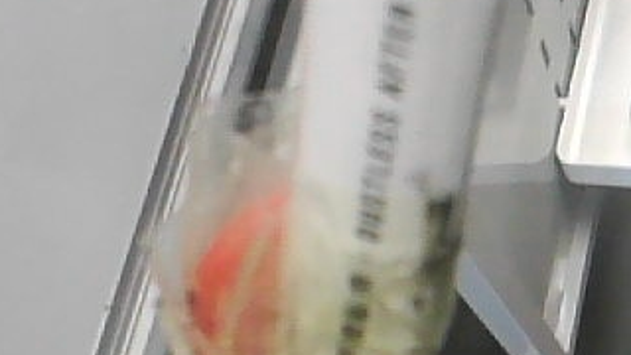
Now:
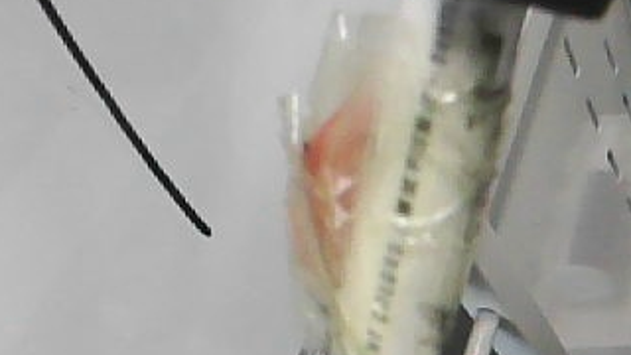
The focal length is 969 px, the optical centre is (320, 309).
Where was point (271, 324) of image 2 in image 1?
[87, 210]
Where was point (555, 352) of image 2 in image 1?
hidden
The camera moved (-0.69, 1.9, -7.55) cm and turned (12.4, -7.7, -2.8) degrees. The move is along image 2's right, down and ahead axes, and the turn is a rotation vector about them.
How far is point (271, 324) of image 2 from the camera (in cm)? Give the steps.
Same point in image 1: (87, 210)
Lens distortion: small
With the camera's turn undone = (87, 210) rotated by (-12.4, 7.7, 2.8) degrees = (221, 413)
Disparity in y = 413 − 324 = 89 px
Pixels from centre = 413 − 309 = 104 px
Depth = (focal length × move down − pixels from centre × move ahead) / disparity = (969 × 1.9 − 104 × (-7.55)) / 89 = (1841.1 − (-785.2)) / 89 = 2626.3 / 89 = 29.5 cm
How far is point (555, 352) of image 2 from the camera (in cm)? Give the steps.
Same point in image 1: hidden, so can't triangulate
Estimated depth ≈ 43.7 cm
